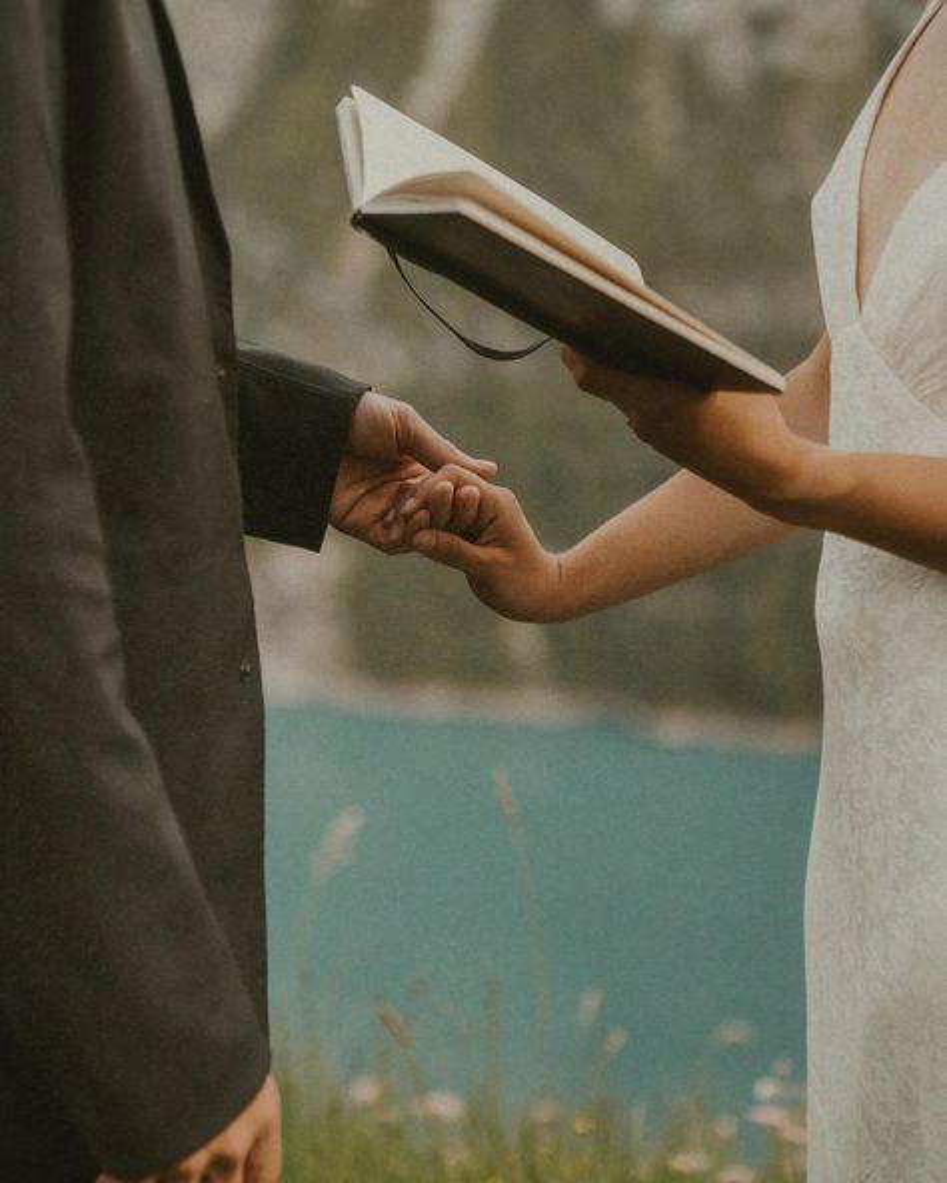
(1) I want to know how far the open book @ x=522, y=254 is from the camera. Measure in meters.
Solution: about 1.041 metres
(2) What is the depth value of point x=518, y=282? Measure in meters.
Solution: about 1.066 metres
(3) I'd like to know which is nearer the camera: point x=114, y=190 or point x=822, y=1000.
Solution: point x=114, y=190
(4) Work out how far point x=218, y=474 is from the camera's viewpoint. Measure in meters.
Solution: about 1.081 metres
(5) How far from the open book @ x=522, y=254 is point x=114, y=190? Measure in meters.
Solution: about 0.165 metres
(6) How long would a straight line from point x=218, y=474 to point x=822, y=1000 be? Measure in meters.
Solution: about 0.432 metres
